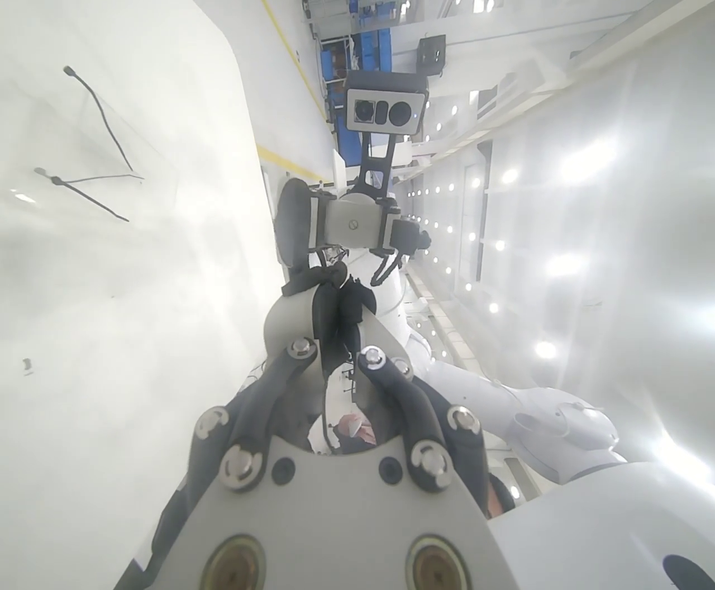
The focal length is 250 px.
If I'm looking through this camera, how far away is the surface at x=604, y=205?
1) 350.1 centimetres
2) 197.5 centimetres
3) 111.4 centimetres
1
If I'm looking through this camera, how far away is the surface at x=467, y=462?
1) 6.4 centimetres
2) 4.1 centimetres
1
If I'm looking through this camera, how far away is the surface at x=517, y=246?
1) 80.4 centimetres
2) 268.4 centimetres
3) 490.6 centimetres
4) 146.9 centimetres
3
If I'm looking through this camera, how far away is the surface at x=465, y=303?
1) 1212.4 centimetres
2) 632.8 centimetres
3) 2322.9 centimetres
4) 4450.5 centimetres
2
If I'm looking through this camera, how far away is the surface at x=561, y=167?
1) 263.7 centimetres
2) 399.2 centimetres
2
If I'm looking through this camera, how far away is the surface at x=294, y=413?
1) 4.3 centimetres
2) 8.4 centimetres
2
